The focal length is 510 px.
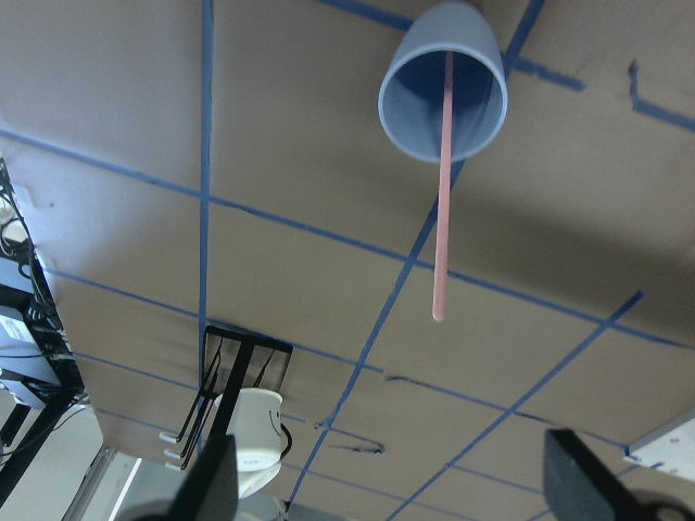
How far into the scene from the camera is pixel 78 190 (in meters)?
0.58

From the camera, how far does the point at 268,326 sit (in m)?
0.72

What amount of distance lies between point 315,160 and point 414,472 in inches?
29.02

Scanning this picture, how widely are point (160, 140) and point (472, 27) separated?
1.090 feet

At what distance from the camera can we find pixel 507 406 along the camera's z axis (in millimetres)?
751

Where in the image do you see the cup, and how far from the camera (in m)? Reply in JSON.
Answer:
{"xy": [444, 93], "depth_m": 0.343}

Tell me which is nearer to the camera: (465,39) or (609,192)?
(465,39)

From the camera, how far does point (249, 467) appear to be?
68.7cm

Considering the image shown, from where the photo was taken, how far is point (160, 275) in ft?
2.22

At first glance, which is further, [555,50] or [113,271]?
[113,271]

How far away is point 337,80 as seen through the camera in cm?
42.6

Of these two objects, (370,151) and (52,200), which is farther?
(52,200)

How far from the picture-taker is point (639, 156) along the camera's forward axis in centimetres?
42.3

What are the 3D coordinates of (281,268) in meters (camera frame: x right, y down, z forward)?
(-0.083, 0.010, 0.619)

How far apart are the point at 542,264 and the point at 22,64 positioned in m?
0.55

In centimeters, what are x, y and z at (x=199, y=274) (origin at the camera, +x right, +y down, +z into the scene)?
(-19.6, 1.8, 65.8)

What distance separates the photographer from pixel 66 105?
1.634ft

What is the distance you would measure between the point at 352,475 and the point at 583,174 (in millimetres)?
841
